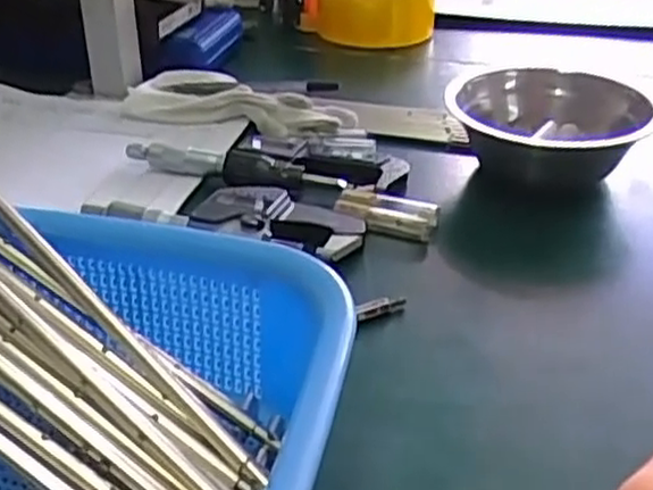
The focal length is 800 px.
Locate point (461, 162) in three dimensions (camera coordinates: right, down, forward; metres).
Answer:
(0.090, -0.056, 0.539)

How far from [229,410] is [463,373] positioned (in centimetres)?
11.1

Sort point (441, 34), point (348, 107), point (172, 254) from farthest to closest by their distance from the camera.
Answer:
point (441, 34) > point (348, 107) > point (172, 254)

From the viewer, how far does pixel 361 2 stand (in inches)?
27.92

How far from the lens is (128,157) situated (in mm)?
515

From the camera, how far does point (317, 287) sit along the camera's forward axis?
297 millimetres

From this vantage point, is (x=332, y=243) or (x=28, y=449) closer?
(x=28, y=449)

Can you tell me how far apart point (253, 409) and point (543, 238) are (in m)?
0.23

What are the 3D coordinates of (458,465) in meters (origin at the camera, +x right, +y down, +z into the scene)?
(0.053, 0.089, 0.328)

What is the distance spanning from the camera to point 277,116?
0.55m

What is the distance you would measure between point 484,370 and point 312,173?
0.18 meters

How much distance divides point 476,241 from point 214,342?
207mm

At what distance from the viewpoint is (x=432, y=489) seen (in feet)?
1.05

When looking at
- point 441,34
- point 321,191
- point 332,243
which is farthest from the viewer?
point 441,34

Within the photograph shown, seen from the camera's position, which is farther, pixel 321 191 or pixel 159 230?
pixel 321 191

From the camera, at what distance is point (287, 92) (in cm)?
56.3

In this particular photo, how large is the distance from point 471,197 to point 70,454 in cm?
31.6

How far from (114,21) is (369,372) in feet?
1.13

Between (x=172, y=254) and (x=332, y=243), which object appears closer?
(x=172, y=254)

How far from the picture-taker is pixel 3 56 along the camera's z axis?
2.145 ft

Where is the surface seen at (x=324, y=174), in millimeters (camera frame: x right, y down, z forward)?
(-2, -44, 497)

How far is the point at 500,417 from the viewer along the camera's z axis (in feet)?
1.12

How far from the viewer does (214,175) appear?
1.651 feet
